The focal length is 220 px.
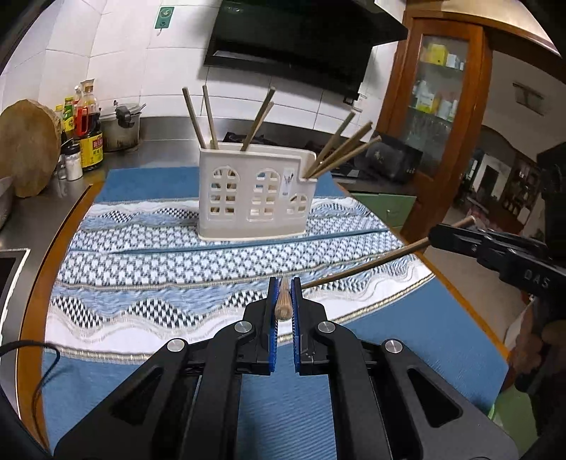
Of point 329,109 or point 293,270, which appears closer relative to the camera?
point 293,270

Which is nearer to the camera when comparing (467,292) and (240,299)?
(240,299)

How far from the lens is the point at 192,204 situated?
0.418 meters

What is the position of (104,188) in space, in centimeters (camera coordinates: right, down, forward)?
(-44.1, -10.0, 38.9)

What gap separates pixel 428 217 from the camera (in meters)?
1.139

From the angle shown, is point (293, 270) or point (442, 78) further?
point (442, 78)

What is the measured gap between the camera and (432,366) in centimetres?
21.0

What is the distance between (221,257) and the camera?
316 millimetres

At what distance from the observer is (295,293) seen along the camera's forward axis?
0.107 m

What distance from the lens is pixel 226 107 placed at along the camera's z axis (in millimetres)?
947

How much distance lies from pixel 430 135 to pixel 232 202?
1373 mm

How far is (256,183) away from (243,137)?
71.6 centimetres

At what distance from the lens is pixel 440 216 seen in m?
1.187

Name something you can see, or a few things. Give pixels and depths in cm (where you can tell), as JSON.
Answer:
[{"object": "holder", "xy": [255, 198], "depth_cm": 32.3}, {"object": "desk", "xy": [88, 382]}]

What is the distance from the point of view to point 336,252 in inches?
15.17

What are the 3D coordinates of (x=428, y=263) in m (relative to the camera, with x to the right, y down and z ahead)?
(0.342, 0.083, 0.437)

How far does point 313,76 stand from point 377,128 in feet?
2.199

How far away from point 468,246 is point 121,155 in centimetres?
96.4
